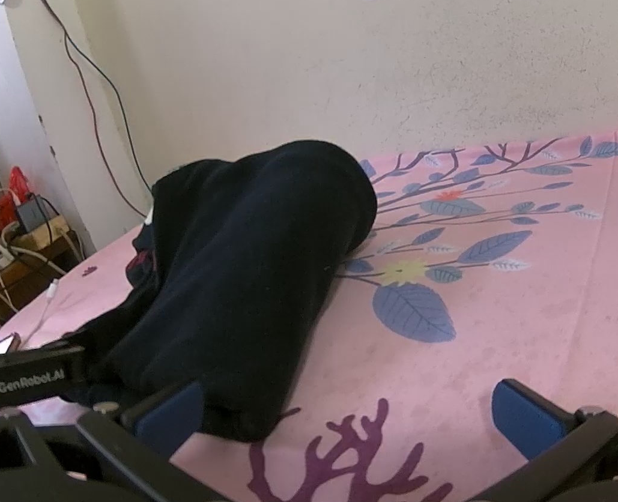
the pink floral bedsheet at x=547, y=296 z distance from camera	20.6 cm
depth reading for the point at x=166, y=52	62.7 cm
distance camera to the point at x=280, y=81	54.9 cm
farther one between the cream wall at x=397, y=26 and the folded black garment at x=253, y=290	the cream wall
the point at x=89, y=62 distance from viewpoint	71.6 cm
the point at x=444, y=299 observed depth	23.4 cm
